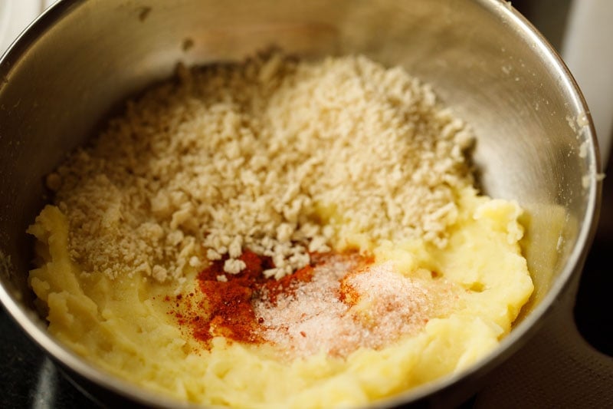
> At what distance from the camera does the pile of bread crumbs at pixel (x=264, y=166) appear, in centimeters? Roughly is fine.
37 centimeters.
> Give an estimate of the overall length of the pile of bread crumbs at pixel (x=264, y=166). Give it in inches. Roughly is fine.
6 inches.
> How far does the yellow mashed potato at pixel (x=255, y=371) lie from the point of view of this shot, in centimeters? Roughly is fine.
31 centimeters.
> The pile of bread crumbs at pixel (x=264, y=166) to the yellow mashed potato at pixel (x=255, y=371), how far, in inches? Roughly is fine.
4 inches.
